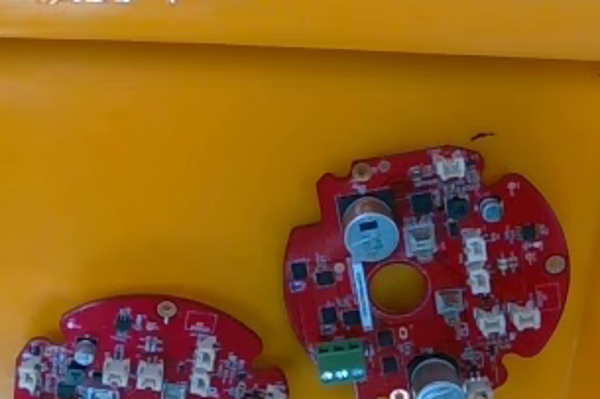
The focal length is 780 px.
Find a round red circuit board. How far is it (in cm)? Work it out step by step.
Location: (187, 370)
Edges: (14, 398), (286, 398)
Size in the image = 286 - 14 = 272 px
True size: about 9.2 cm
Depth = focal length * true size / size in the image = 780 * 9.2 / 272 = 26.4 cm
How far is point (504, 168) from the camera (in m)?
0.25
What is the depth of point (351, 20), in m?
0.17
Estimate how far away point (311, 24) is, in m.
0.17
